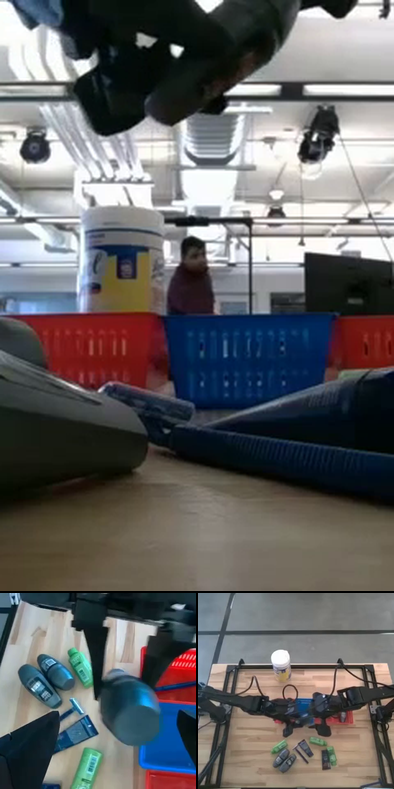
Robot, how far are your fingertips from the thin dark stick at [185, 686]? Use a full sentence. -> The separation between the fingertips and the thin dark stick at [185, 686] measures 12.1 inches.
